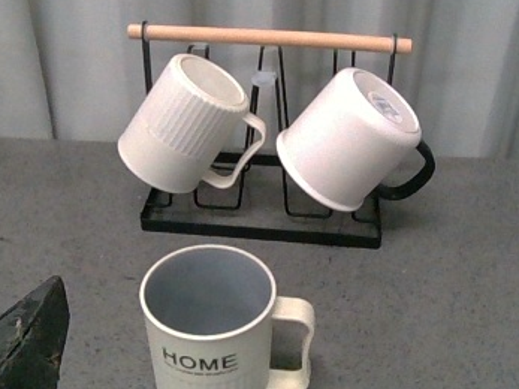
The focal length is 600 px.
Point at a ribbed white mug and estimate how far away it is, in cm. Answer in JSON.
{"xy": [184, 126], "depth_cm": 47.8}
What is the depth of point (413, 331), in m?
0.46
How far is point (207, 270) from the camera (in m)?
0.41
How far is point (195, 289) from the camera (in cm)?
41.1
